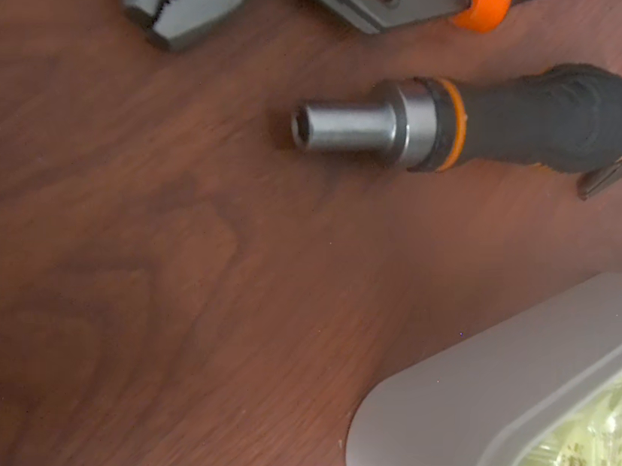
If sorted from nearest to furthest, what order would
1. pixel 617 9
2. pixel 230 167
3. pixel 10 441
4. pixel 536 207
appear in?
pixel 10 441 < pixel 230 167 < pixel 536 207 < pixel 617 9

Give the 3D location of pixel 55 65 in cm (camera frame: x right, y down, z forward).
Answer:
(-4.8, -2.9, 11.9)

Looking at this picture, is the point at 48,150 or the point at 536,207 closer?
the point at 48,150

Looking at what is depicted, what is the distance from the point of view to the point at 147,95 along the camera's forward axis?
0.418ft

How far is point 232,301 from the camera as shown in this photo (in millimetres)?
138

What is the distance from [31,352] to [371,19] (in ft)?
0.36

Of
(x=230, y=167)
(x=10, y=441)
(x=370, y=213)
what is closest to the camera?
(x=10, y=441)

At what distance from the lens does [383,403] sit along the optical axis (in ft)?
0.50

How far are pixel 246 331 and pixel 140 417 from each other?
31mm

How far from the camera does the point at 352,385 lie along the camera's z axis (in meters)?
0.16

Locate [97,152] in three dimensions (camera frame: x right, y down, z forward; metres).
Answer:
(-0.043, -0.015, 0.123)

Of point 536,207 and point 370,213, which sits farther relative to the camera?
point 536,207

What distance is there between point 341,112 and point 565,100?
0.08 meters

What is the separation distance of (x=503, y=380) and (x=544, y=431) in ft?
0.08

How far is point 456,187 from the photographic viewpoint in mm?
177

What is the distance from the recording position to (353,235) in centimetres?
15.6

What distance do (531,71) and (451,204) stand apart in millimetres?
65

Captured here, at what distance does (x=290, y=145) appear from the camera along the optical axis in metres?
0.14

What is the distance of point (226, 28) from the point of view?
135 millimetres

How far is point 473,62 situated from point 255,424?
0.13m

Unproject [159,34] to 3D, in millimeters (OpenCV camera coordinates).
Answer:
(-29, -36, 118)

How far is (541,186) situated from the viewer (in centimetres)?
20.3
